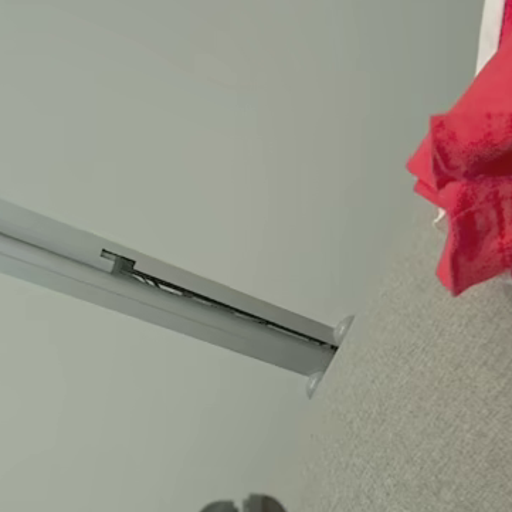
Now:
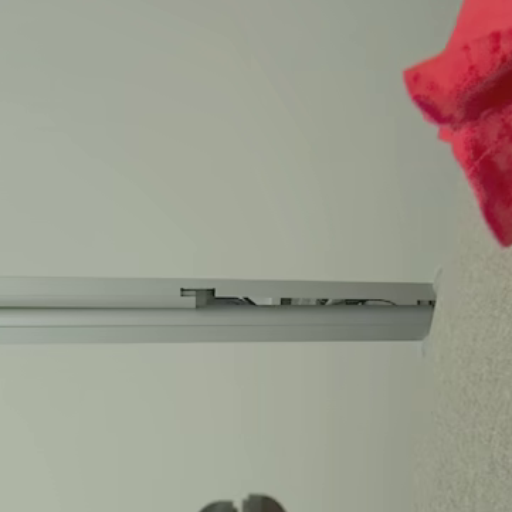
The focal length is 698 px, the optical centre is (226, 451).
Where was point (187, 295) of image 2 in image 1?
[107, 258]
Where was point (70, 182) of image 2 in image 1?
[28, 104]
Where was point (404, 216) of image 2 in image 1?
[331, 258]
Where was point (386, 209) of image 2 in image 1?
[317, 246]
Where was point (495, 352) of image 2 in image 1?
[388, 397]
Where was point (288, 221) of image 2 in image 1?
[227, 224]
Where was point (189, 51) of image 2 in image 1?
[186, 29]
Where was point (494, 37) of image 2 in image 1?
out of view
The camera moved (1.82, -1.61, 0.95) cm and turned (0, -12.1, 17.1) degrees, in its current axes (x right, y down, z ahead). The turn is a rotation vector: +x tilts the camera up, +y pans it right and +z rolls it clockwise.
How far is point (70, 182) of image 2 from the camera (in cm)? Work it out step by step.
Same point in image 1: (28, 104)
Lens distortion: small
With the camera's turn undone = (28, 104) rotated by (0, 12.1, -17.1) degrees = (91, 170)
Parallax in x = 91 - 70 = 21 px
Pixels from centre = 91 - 226 = -135 px
Depth = (focal length * move right - pixels from centre * move ahead) / parallax = (698 * 1.82 - (-135) * 0.95) / 21 = (1270.36 - (-128.25)) / 21 = 1398.61 / 21 = 66.6 cm
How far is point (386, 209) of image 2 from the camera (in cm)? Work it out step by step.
Same point in image 1: (317, 246)
Lens distortion: small
With the camera's turn undone = (317, 246) rotated by (0, 12.1, -17.1) degrees = (402, 197)
Parallax in x = 402 - 386 = 16 px
Pixels from centre = 402 - 226 = 176 px
Depth = (focal length * move right - pixels from centre * move ahead) / parallax = (698 * 1.82 - 176 * 0.95) / 16 = (1270.36 - 167.2) / 16 = 1103.16 / 16 = 68.9 cm
